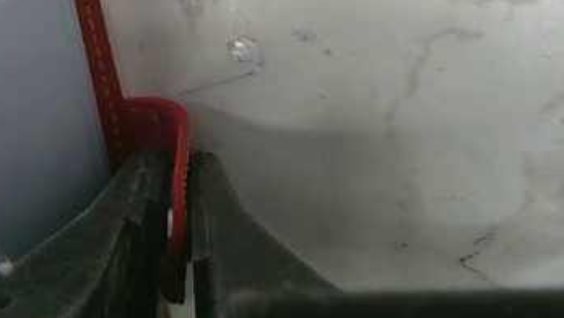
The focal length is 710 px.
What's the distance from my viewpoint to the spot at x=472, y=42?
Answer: 5.0 in
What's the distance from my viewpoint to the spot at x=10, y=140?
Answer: 5.1 in
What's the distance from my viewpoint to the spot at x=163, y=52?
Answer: 5.6 in
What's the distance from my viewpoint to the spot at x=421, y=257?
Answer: 5.9 in
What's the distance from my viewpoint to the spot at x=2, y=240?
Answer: 5.3 in
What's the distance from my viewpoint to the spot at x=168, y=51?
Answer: 5.6 in
